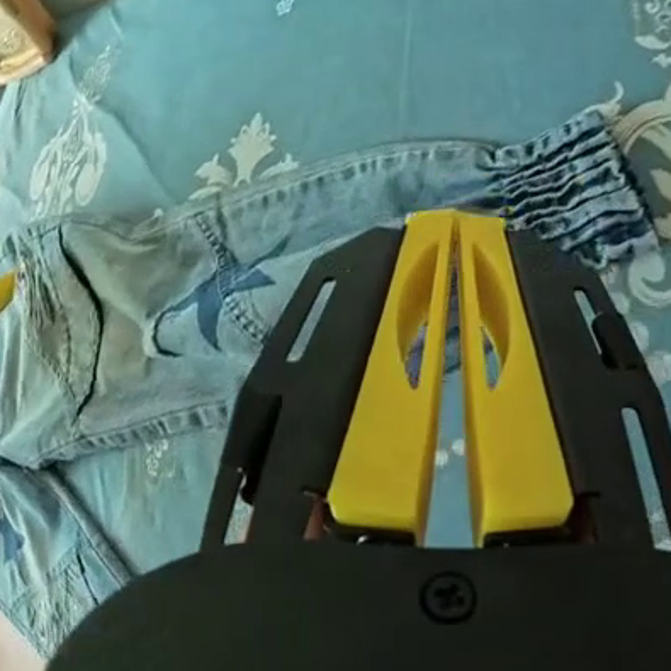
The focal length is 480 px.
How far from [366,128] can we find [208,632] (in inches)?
16.68

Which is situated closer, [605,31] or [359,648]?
[359,648]

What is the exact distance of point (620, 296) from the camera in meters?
0.27

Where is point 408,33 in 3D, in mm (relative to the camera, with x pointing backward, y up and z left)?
(-397, 289, -60)

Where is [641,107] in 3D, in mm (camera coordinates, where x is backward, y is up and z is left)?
(-268, 159, -218)

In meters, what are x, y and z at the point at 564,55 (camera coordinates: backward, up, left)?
(-0.304, 0.221, -0.177)

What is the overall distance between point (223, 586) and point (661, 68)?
39.3cm

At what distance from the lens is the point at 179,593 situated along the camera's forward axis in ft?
0.18

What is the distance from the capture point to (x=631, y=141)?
27.2 centimetres

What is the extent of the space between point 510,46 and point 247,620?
0.42 metres

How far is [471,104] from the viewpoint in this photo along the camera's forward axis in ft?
1.15

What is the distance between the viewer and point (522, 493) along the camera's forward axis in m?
0.06

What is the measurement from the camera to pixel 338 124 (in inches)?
16.90

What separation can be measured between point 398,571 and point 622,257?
0.29 meters

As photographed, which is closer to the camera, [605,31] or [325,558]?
[325,558]

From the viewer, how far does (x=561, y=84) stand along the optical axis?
1.002ft

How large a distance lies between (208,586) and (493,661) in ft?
0.11

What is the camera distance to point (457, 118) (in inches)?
14.02

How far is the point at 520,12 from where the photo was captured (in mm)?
329

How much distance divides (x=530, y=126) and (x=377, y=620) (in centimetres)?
35.9
